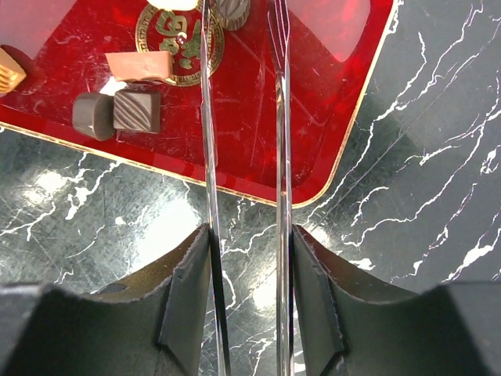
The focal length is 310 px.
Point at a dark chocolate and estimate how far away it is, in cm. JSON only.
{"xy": [92, 107], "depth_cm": 17.3}
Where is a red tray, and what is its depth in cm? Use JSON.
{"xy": [59, 39], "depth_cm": 18.4}
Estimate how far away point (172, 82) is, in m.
0.197
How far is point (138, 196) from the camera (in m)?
0.214
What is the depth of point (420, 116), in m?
0.224
